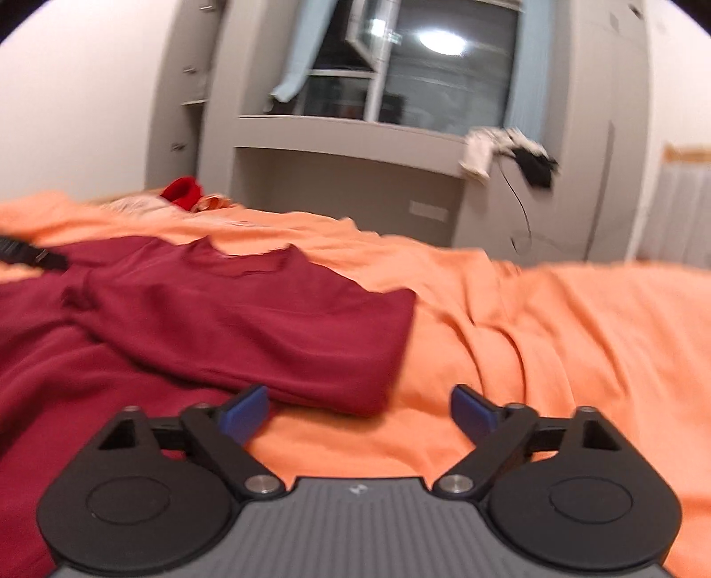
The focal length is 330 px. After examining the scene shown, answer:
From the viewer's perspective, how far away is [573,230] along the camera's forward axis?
1.425 m

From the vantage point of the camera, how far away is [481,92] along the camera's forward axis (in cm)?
201.3

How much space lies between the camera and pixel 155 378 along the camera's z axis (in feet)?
0.565

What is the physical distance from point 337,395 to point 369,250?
366mm

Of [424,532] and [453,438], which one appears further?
[453,438]

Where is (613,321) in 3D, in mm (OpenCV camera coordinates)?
(269, 16, 270)

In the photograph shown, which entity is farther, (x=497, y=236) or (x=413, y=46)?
(x=413, y=46)

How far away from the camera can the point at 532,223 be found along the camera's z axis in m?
1.473

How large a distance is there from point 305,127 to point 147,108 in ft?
3.521

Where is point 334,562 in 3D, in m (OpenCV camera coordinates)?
(-0.004, 0.043, 0.043)

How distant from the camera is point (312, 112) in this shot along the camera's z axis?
223.1 centimetres

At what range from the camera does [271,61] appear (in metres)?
1.679

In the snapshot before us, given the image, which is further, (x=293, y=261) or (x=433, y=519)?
(x=293, y=261)

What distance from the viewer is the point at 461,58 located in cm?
193.1

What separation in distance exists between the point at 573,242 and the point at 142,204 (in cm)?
193.1

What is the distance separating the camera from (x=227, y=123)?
5.392 ft

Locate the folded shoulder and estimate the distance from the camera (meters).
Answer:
(276, 329), 0.220 meters

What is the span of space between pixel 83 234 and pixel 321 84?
2.352 meters
